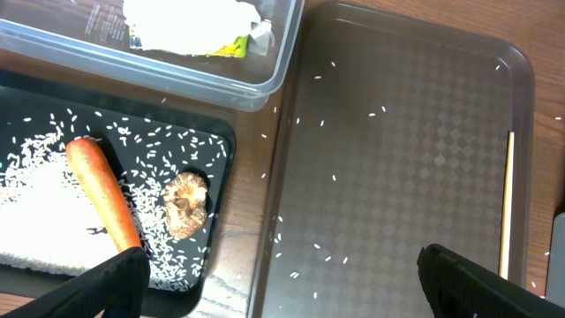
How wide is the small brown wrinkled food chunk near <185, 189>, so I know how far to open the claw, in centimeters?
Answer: 3.7 cm.
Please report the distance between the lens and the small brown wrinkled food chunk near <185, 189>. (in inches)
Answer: 11.1 in.
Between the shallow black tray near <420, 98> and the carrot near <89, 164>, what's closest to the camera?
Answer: The carrot.
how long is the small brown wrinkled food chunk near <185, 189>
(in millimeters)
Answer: 63 mm.
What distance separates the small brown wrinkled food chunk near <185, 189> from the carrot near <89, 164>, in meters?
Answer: 0.090 m.
